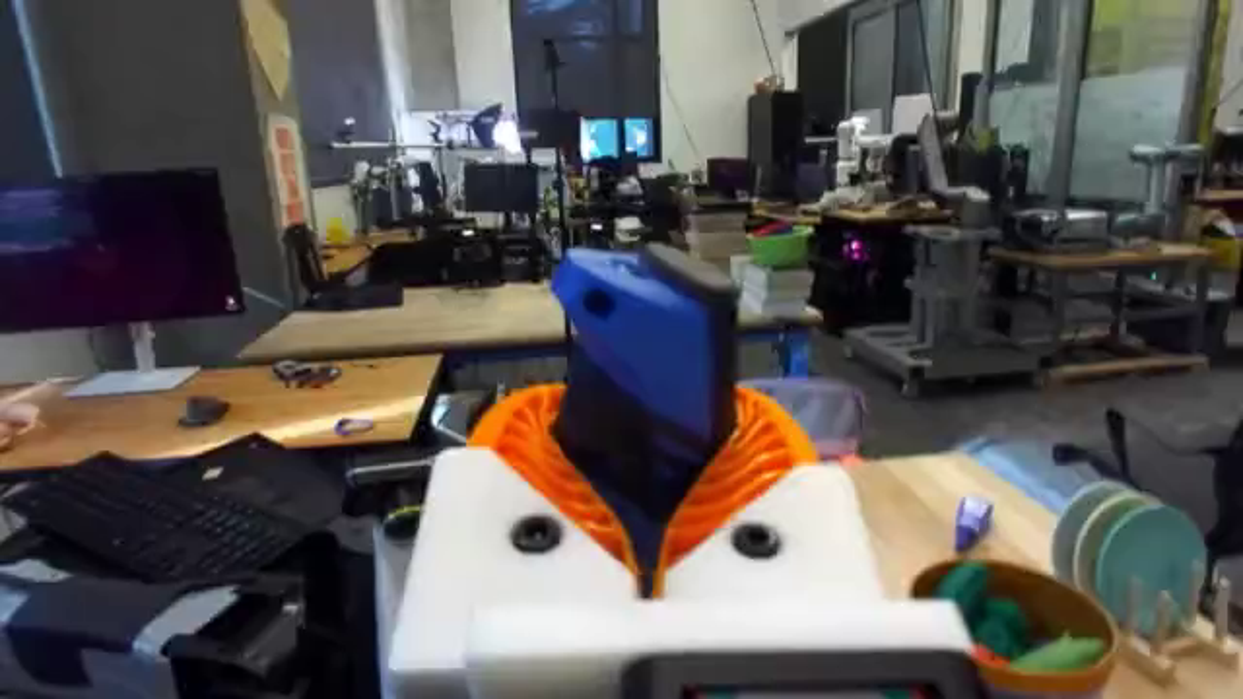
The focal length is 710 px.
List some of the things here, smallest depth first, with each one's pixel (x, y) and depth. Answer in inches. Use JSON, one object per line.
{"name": "green toy vegetable", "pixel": [1063, 653], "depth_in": 19.6}
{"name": "brown bowl", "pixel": [1053, 608], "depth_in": 22.1}
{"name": "teal plate", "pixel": [1158, 546], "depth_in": 24.7}
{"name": "teal plate", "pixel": [1069, 525], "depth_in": 25.7}
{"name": "black keyboard", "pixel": [152, 527], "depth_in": 29.0}
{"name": "purple tube", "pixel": [974, 517], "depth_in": 32.0}
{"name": "black computer mouse", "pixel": [199, 410], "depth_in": 56.0}
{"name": "black monitor", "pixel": [133, 247], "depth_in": 62.3}
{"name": "book stack", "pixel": [768, 292], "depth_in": 88.9}
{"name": "green bowl", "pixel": [791, 249], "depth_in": 90.1}
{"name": "book stack", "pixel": [711, 237], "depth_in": 98.3}
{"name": "gray metal cart", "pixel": [942, 338], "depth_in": 156.4}
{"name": "black monitor", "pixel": [488, 187], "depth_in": 156.5}

